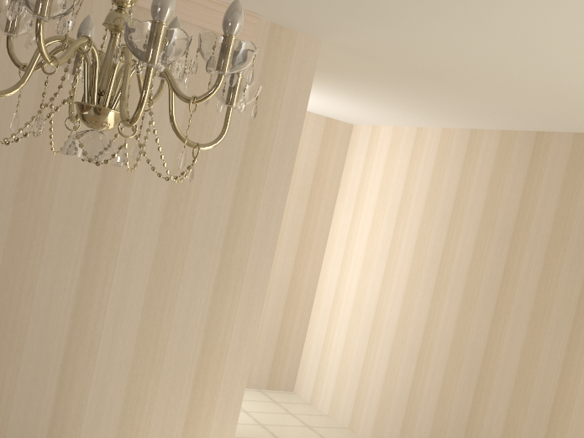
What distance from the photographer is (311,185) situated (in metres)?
6.60

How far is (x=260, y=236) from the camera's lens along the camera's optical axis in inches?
141

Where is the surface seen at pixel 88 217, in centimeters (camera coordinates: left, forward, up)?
(86, 318, 0)

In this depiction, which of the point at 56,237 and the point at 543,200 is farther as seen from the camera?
the point at 543,200

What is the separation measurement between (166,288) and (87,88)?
220 cm

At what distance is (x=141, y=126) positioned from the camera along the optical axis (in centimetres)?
144

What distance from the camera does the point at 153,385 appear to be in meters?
3.42

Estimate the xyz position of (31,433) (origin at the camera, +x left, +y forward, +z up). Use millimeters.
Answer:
(1115, 3179, -920)

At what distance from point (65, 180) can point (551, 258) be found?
9.62 ft

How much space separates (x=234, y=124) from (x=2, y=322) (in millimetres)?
1316

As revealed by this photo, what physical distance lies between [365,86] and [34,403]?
267 cm

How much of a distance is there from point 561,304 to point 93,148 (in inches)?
148

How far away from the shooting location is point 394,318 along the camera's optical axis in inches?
226

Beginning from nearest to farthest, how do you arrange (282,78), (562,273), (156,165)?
(156,165) → (282,78) → (562,273)

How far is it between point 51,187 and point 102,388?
919 millimetres

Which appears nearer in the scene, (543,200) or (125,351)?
(125,351)

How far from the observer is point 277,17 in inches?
132

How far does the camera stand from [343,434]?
582cm

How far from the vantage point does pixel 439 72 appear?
3.74 metres

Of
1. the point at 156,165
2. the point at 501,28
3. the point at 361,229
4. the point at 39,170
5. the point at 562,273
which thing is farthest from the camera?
the point at 361,229

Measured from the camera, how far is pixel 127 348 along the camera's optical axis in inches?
131

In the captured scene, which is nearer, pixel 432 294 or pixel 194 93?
pixel 194 93

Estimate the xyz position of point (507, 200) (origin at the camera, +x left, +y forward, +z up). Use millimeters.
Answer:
(-1436, 4939, 120)
